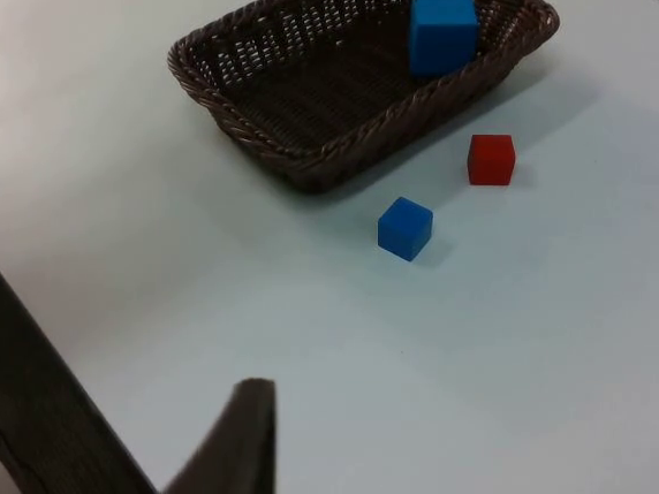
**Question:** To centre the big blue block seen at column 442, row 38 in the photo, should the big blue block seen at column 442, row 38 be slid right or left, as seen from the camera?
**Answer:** left

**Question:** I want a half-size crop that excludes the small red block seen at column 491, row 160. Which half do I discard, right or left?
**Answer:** right

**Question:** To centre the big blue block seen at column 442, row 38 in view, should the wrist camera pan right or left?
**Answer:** right

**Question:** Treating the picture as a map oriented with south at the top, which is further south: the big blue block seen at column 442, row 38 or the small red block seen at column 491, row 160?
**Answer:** the big blue block

